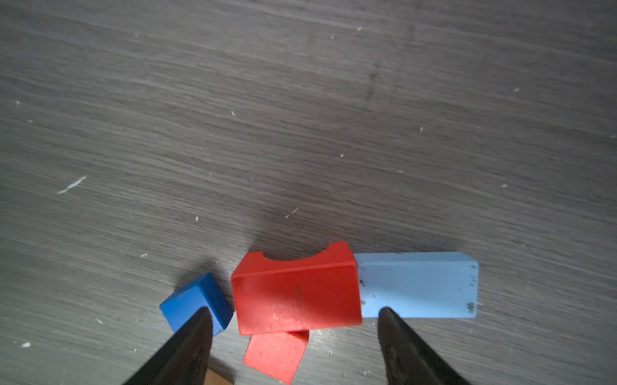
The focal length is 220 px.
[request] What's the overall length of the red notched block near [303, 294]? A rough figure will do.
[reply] ~2 inches
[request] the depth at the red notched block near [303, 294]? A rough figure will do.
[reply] ~4 inches
